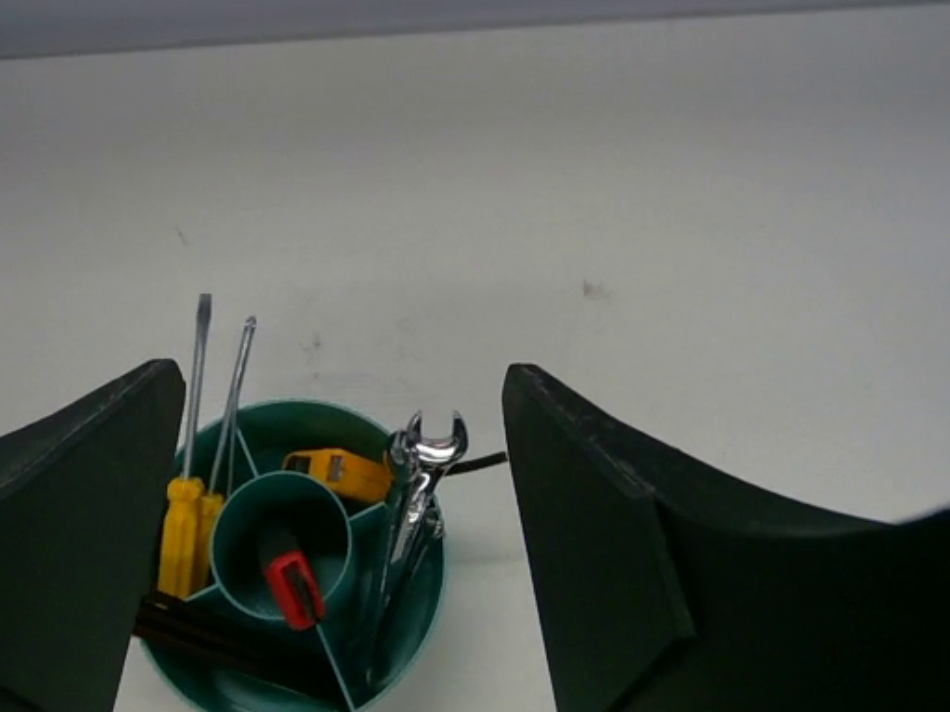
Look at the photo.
The gripper tips — how far from the teal bowl at pixel (277, 426)? Round it.
25 centimetres.

